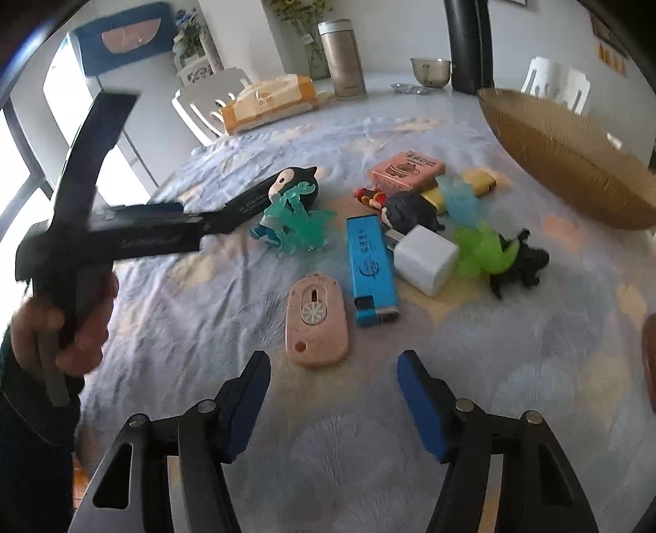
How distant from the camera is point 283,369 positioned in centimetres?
13.3

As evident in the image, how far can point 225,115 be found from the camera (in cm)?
37.7

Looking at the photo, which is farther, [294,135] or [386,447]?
[294,135]

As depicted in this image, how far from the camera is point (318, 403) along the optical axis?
4.66 inches

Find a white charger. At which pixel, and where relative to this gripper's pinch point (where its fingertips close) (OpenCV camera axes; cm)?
[425, 258], offset (4.8, -5.3, -0.6)

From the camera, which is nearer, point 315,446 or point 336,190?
point 315,446

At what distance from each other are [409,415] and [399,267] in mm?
80

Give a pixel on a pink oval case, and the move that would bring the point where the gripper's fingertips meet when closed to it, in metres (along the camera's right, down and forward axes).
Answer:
(317, 319), offset (-0.008, -0.021, 0.005)

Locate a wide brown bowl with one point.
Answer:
[574,164]

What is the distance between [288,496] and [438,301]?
133mm

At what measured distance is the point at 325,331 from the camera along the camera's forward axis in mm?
130

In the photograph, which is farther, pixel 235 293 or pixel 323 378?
pixel 235 293

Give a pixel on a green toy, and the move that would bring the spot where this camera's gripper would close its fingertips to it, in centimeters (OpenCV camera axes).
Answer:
(484, 250), offset (8.3, -5.9, -1.1)

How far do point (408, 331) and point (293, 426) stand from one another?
0.078 meters

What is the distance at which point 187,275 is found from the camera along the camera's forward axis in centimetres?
19.4

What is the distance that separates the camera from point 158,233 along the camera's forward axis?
0.111 m

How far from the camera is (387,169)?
190 millimetres

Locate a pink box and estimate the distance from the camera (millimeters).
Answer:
(406, 170), 184 millimeters

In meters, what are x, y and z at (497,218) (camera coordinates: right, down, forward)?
(0.132, -0.057, 0.161)

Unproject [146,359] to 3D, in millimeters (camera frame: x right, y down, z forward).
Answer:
(-142, 53, 152)

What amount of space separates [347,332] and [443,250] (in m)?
0.067

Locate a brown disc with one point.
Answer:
(649, 361)

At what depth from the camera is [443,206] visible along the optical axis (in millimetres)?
167
